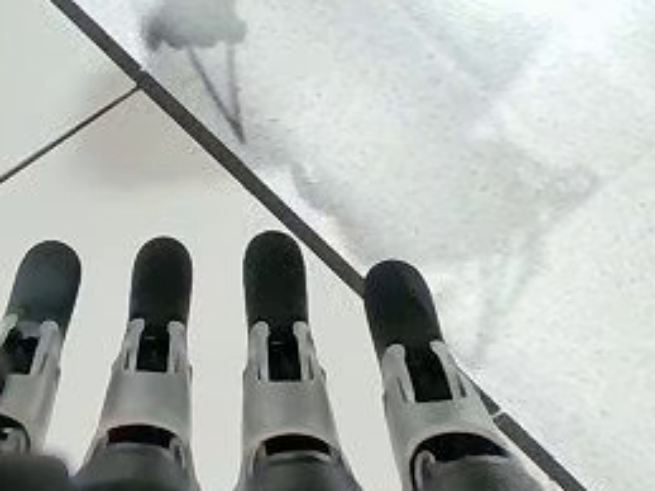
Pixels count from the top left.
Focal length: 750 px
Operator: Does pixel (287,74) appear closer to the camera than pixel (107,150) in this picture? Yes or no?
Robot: No
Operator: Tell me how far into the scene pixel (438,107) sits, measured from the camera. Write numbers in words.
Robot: Twenty-three inches
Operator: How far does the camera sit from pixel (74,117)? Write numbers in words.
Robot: Fifteen inches
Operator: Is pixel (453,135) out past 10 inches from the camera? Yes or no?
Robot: Yes
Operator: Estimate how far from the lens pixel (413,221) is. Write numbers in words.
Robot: Twenty-five inches
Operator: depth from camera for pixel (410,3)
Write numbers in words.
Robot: Twenty-two inches
